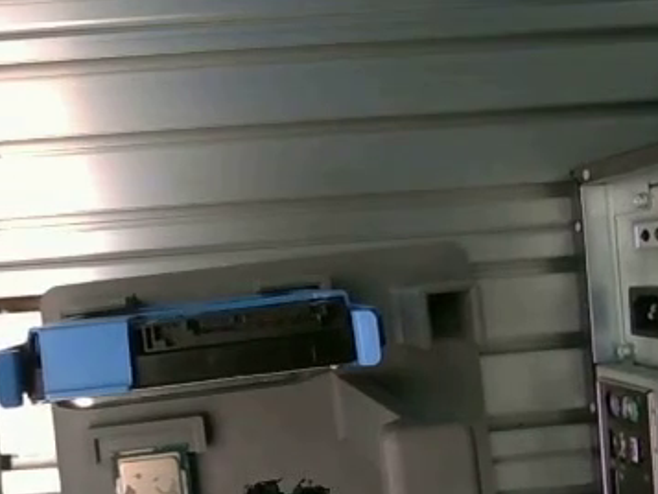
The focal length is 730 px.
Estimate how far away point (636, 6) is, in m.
0.383
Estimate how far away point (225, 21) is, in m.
0.377
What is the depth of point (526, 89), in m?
0.380
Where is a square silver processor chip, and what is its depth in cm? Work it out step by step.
Location: (152, 478)
Edges: (117, 488), (187, 488)
Size in pixels = 187 - 117 = 70 px
Real size ≈ 3.4 cm
Depth = focal length * real size / size in pixels = 730 * 3.4 / 70 = 35.5 cm
